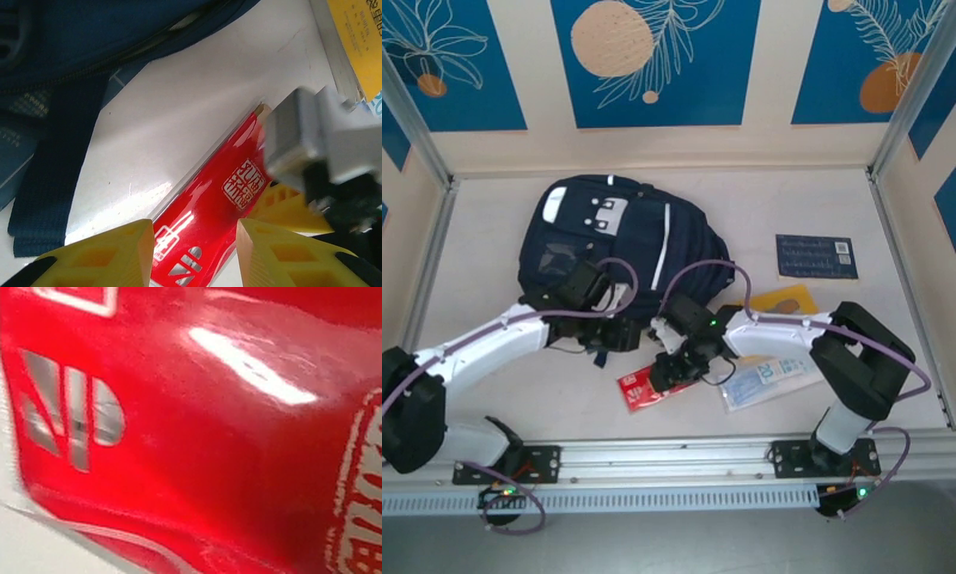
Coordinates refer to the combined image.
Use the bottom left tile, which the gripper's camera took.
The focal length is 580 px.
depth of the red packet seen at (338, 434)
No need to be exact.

roughly 86 millimetres

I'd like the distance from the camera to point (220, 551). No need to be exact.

roughly 111 millimetres

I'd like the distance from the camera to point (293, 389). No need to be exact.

roughly 88 millimetres

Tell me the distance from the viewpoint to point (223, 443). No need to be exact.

roughly 100 millimetres

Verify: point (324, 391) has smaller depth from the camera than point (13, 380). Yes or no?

yes

